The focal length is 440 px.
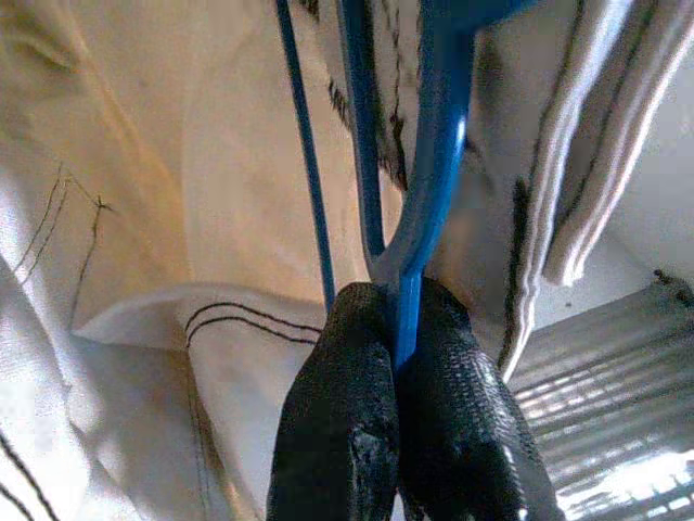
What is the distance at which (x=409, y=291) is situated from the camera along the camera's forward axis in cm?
6.8

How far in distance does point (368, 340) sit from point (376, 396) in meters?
0.011

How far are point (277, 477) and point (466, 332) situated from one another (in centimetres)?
3.6

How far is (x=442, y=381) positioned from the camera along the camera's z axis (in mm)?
62

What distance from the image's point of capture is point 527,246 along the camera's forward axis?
7.1 cm

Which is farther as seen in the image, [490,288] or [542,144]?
[490,288]

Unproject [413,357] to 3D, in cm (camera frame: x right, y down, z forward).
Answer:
(1.1, 1.6, 6.8)

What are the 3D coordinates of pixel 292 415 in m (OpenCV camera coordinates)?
(-0.008, 0.023, 0.064)

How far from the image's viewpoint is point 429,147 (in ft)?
0.198

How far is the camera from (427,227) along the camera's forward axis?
0.063 meters

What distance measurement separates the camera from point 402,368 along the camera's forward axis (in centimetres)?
6.9

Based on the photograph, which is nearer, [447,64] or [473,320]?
[447,64]

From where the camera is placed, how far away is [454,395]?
0.197ft

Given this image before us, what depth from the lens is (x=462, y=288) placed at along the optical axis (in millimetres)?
86

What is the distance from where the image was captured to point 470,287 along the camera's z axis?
85 mm

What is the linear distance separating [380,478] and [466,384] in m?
0.017

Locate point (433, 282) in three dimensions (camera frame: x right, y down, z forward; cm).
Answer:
(1.8, 0.5, 8.7)

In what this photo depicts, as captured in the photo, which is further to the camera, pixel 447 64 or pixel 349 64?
pixel 349 64

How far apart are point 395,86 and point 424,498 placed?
72 mm

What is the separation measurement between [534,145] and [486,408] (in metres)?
0.037

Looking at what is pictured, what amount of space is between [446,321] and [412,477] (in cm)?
2.4
